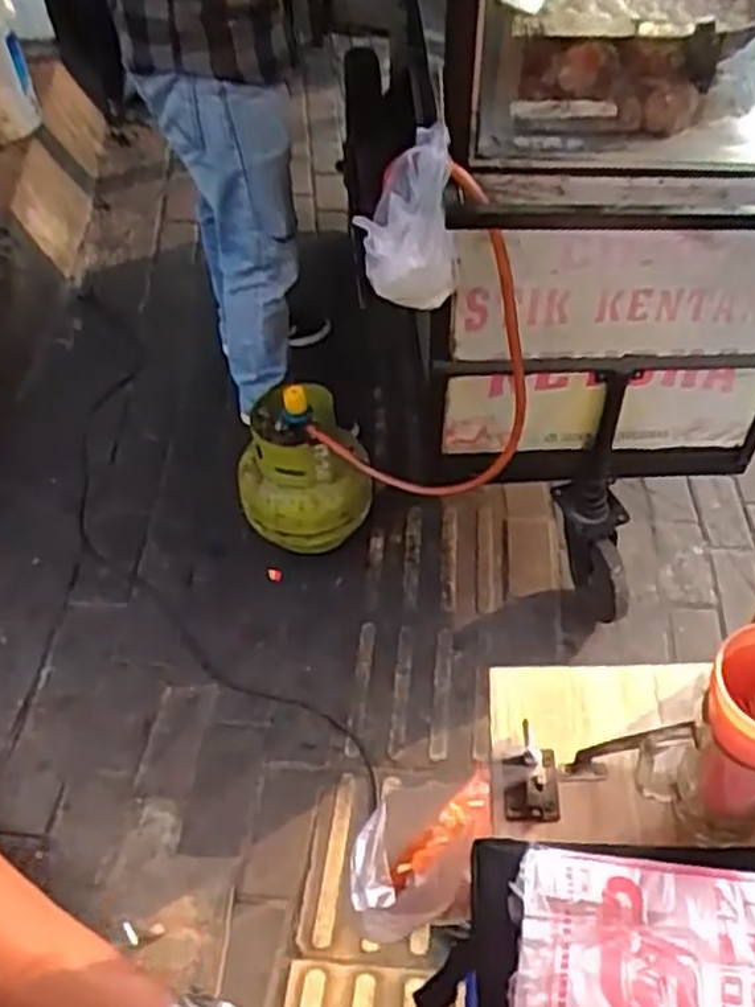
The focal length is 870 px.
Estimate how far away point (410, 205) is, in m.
1.077
